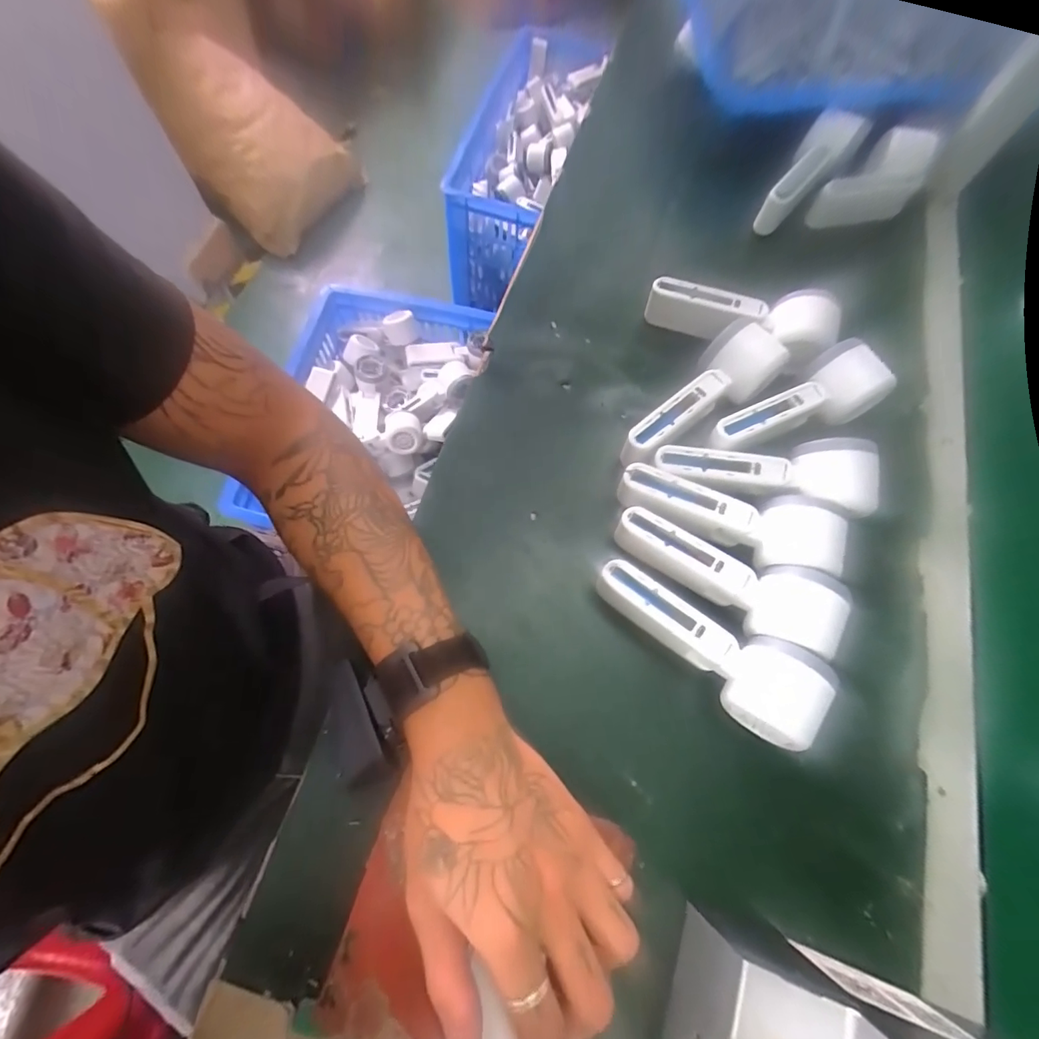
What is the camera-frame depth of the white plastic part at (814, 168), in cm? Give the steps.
Opposite edges: (853, 113), (754, 233)
Actual span across the line of sight ≈ 16.5 cm
Span in pixels = √((853 − 754)² + (233 − 113)²) = 156 px
Focal length ≈ 480 px
Depth = focal length × actual span ÷ span in pixels = 480 × 16.5 ÷ 156 = 50.8 cm
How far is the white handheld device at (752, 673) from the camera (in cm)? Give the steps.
Opposite edges: (596, 589), (830, 709)
Actual span across the line of sight ≈ 18.3 cm
Span in pixels = √((830 − 596)² + (709 − 589)²) = 263 px
Depth = focal length × actual span ÷ span in pixels = 480 × 18.3 ÷ 263 = 33.4 cm
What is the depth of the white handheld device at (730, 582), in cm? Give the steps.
Opposite edges: (614, 539), (848, 624)
Actual span across the line of sight ≈ 18.1 cm
Span in pixels = √((848 − 614)² + (624 − 539)²) = 249 px
Depth = focal length × actual span ÷ span in pixels = 480 × 18.1 ÷ 249 = 34.9 cm
